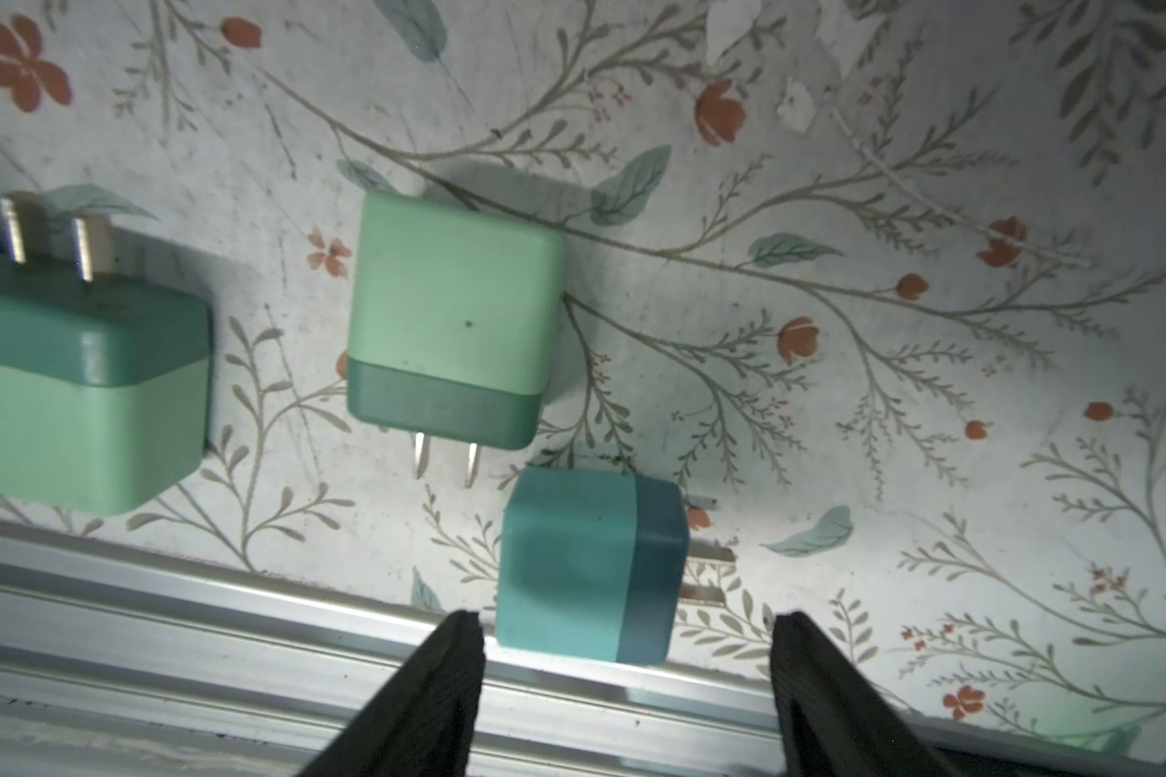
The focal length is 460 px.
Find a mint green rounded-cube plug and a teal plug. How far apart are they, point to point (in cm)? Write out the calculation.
Mint green rounded-cube plug: pixel (456, 273), depth: about 9.1 cm
Teal plug: pixel (596, 531), depth: about 10.9 cm
Difference across the image: about 5.9 cm
Depth difference = 10.9 - 9.1 = 1.8 cm
Straight-line distance = sqrt(difference across the image^2 + depth difference^2) = sqrt(5.9^2 + 1.8^2) = 6.2 cm
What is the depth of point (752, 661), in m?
0.16
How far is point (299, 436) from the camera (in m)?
0.13
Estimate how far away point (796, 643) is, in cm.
9.1
